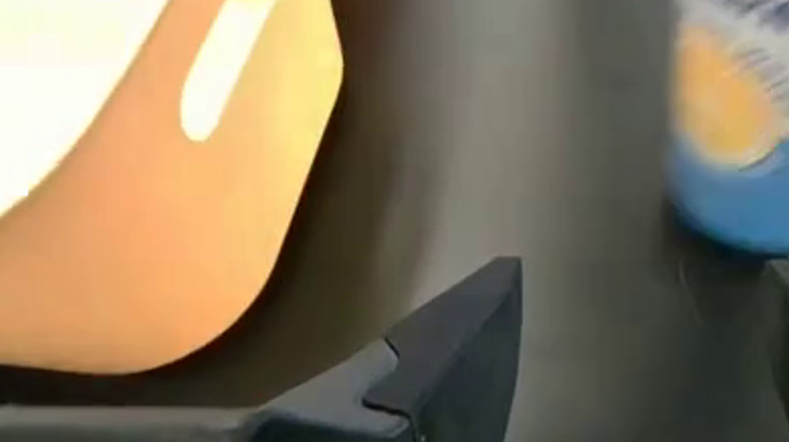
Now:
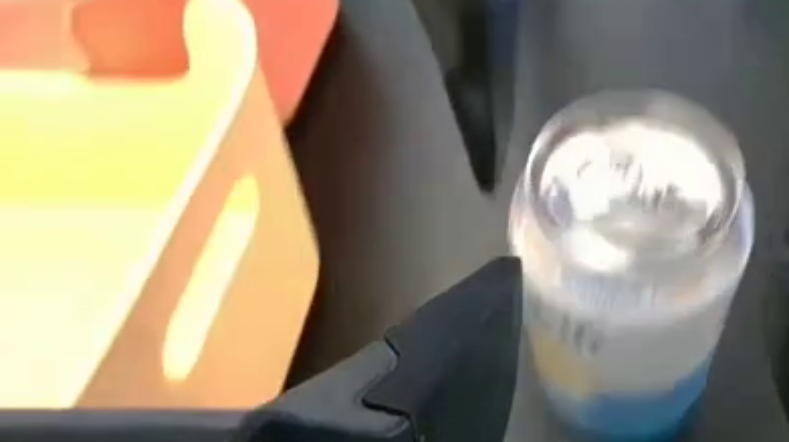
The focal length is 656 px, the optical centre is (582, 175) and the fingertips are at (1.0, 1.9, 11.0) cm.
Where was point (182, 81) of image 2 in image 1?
out of view
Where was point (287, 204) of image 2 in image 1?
out of view
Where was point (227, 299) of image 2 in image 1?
[250, 66]
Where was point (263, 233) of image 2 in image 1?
[287, 1]
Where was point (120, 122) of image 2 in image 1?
out of view
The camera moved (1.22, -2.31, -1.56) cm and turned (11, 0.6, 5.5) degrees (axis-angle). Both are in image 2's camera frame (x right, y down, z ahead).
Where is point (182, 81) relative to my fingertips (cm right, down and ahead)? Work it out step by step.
In image 1: out of view, so can't triangulate
Depth by eye ≈ 24.1 cm
Right of the camera ≈ -14.9 cm
Down from the camera ≈ -3.5 cm
From the fingertips = (right, down, depth) - fingertips = (-14.9, -3.5, 24.1) - (1.0, 1.9, 11.0) = (-15.9, -5.4, 13.1) cm
Between the fingers? no
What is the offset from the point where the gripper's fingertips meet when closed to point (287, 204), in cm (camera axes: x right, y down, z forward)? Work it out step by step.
In image 1: out of view, so can't triangulate
Depth by eye ≈ 23.5 cm
Right of the camera = (x - centre x) × depth / focal length = (287 - 582) × 23.5 / 656 = -10.6 cm
Down from the camera = (y - centre y) × depth / focal length = (204 - 175) × 23.5 / 656 = 1.0 cm
From the fingertips = (right, down, depth) - fingertips = (-10.6, 1.0, 23.5) - (1.0, 1.9, 11.0) = (-11.6, -0.9, 12.5) cm
Between the fingers? no
